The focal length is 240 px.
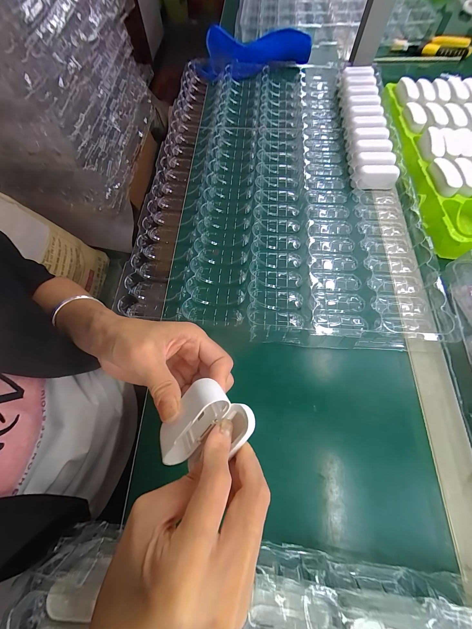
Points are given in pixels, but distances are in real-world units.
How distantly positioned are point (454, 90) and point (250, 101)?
0.366 metres

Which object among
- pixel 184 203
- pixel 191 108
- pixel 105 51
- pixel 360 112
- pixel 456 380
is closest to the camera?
pixel 456 380

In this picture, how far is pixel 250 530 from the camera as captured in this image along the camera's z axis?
0.408ft

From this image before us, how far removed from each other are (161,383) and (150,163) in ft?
4.559

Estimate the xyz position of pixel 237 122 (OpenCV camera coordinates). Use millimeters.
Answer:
(3, -365, 451)

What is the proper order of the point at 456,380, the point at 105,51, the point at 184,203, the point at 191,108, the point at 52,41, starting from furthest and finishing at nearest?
1. the point at 105,51
2. the point at 52,41
3. the point at 191,108
4. the point at 184,203
5. the point at 456,380

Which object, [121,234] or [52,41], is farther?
[121,234]

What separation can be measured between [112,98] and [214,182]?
26.02 inches

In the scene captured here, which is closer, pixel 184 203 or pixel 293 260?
pixel 293 260

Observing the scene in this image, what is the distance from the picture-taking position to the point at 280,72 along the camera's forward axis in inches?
19.45

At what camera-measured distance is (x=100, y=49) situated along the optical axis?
66.9 cm

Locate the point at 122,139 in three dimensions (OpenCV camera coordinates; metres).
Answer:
(-0.399, -0.613, 0.831)

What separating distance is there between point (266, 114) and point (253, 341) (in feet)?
1.415

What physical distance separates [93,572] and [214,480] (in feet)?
0.578

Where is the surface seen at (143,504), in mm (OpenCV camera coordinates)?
(-55, 114, 143)

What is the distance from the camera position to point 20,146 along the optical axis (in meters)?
0.608

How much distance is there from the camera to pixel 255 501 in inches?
5.23

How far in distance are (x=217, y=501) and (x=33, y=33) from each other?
2.770 ft

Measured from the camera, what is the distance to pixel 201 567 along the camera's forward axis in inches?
4.07

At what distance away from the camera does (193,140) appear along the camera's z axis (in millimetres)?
432

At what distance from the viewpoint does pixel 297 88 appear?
0.466 meters

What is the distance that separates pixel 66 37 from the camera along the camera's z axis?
54.3cm
